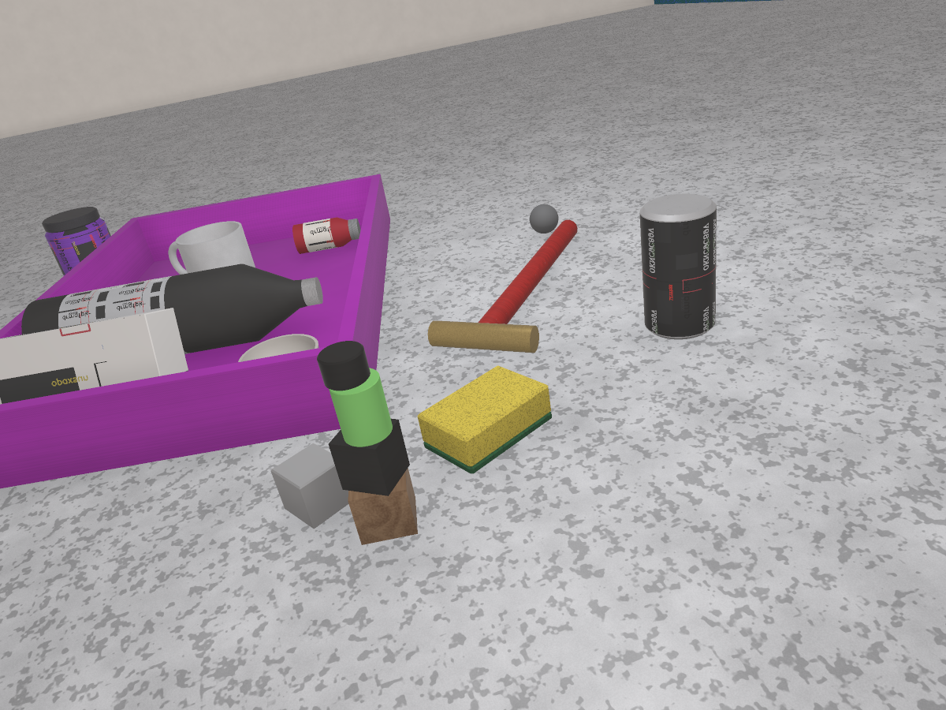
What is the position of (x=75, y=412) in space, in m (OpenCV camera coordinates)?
(-0.335, 0.049, 0.591)

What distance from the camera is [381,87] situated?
104.80 inches

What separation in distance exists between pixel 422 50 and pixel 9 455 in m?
3.485

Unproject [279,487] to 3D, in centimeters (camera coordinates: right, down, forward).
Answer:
(-14.3, 9.8, 51.8)

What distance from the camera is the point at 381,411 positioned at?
1.466 feet

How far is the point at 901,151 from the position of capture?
3.405ft

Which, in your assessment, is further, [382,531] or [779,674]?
[382,531]

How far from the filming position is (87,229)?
1.062m

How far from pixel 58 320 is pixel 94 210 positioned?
1.336ft

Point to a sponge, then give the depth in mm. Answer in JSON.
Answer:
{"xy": [485, 418], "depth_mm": 538}

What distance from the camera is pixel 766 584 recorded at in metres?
0.403

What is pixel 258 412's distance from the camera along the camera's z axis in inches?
23.79

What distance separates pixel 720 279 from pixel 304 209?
0.659m

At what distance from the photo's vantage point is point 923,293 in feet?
2.184

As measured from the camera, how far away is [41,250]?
1326mm

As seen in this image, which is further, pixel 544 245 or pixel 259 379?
pixel 544 245

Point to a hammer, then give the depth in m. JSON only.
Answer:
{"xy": [506, 307], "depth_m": 0.732}

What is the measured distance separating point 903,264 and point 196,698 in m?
0.739

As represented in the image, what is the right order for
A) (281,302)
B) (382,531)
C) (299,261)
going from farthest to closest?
1. (299,261)
2. (281,302)
3. (382,531)
